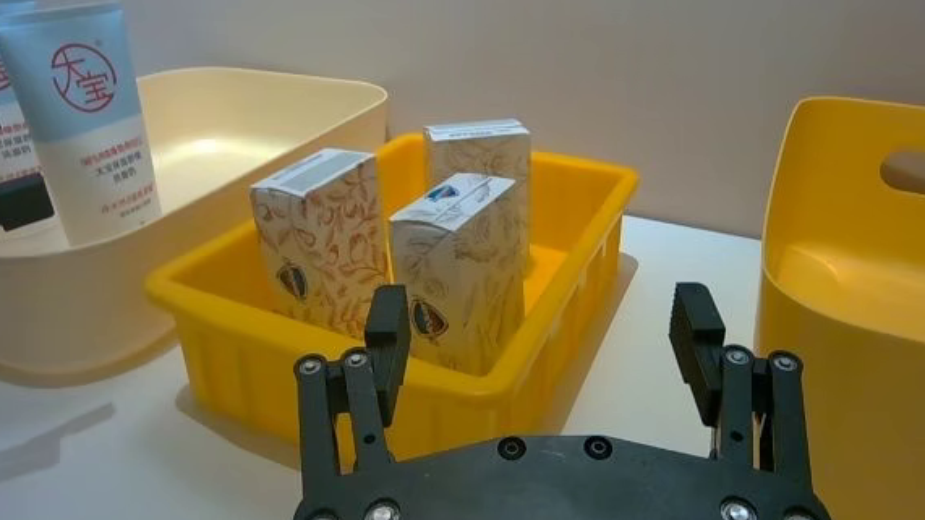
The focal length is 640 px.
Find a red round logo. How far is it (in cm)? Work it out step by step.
Location: (85, 80)
Edges: (62, 98), (104, 55)
Size in the image = sqrt((104 - 62)^2 + (98 - 55)^2) = 60 px
True size: about 3.2 cm
Distance from the camera = focal length * true size / size in the image = 640 * 3.2 / 60 = 34.1 cm
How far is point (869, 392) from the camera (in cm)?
19.3
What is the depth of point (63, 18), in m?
0.339
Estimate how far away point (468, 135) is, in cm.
37.8
